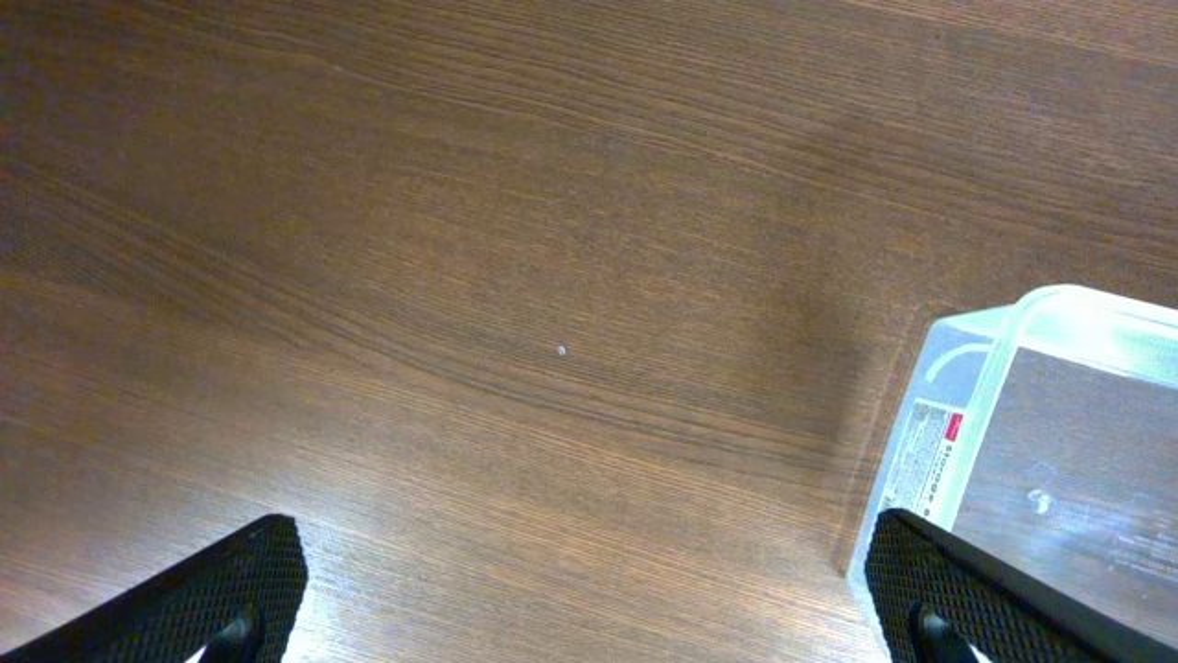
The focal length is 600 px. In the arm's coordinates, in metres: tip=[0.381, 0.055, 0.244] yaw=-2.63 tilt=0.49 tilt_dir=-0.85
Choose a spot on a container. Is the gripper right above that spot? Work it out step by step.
Container: at (1033, 452)
Going straight down, the gripper lands at: (636, 400)
Offset right in the picture ≈ 0.218 m
Offset up in the picture ≈ -0.024 m
Picture right, in the arm's axes = (cos(yaw), sin(yaw)) = (cos(-2.63), sin(-2.63)) = (-0.872, -0.490)
Picture up, in the arm's axes = (-sin(yaw), cos(yaw)) = (0.490, -0.872)
Move = offset right * picture right + offset up * picture up = 0.218 * (-0.872, -0.490) + (-0.024) * (0.490, -0.872) = (-0.202, -0.086) m
New position = tip + move = (0.381, 0.055) + (-0.202, -0.086) = (0.179, -0.031) m
Length of the move = sqrt((-0.202)^2 + (-0.086)^2) = 0.220 m
Lined up (within 0.02 m)? 0.220 >= 0.02, so no
